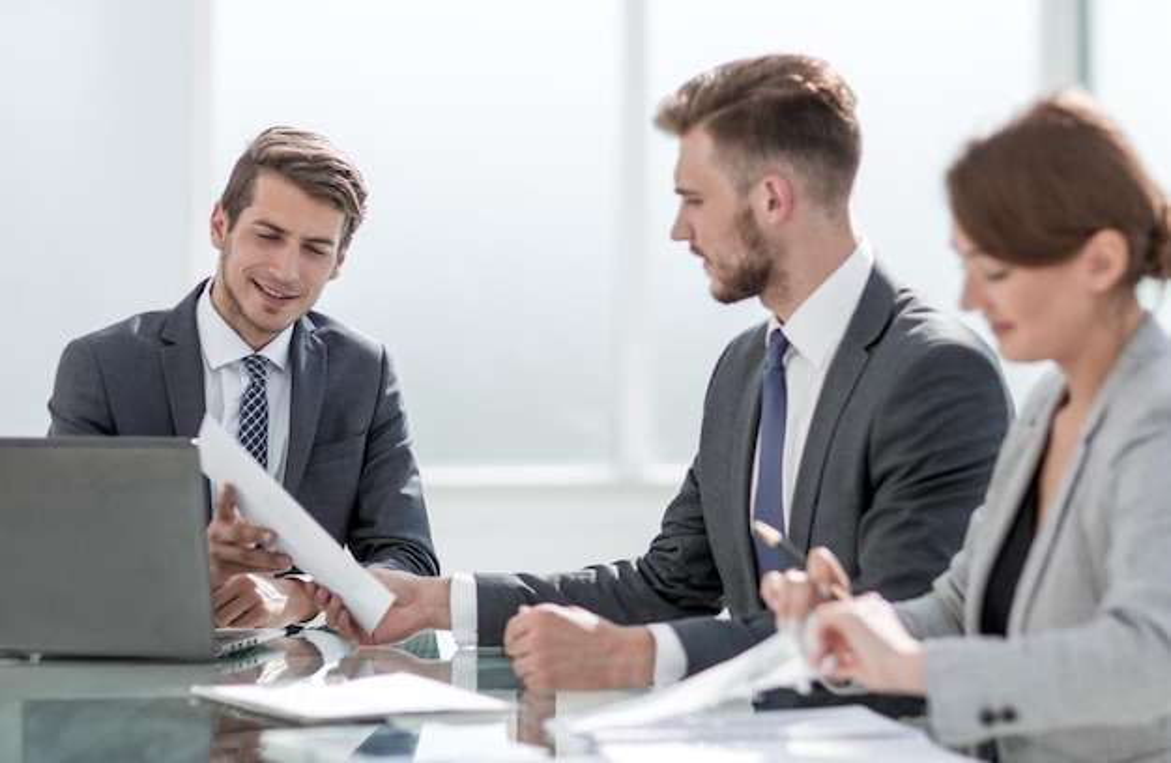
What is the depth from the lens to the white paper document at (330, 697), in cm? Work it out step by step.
Opposite edges: (191, 689), (509, 709)
Physical size parallel to the image plane ≈ 25.5 cm
Size in the image = √((509 - 191)² + (709 - 689)²) = 319 px
Focal length ≈ 2730 px
Distance = focal length × physical size / size in the image = 2730 × 25.5 / 319 = 218.2 cm
